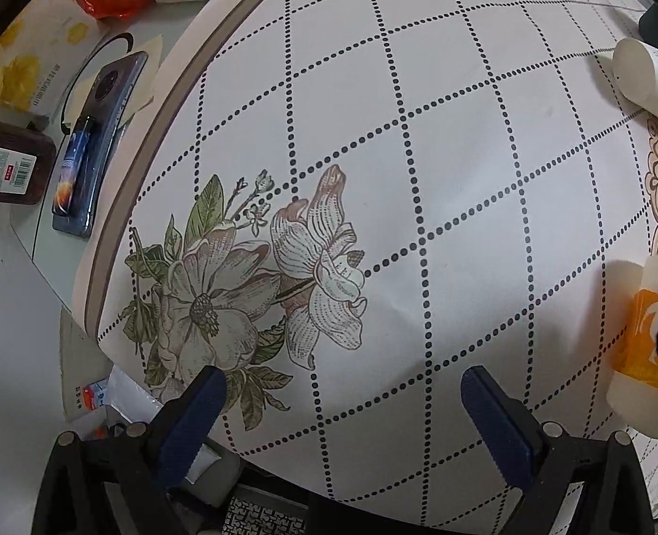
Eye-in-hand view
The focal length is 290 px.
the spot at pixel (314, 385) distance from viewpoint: 13.8 cm
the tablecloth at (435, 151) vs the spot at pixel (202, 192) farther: the spot at pixel (202, 192)
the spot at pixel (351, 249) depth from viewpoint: 13.5 cm
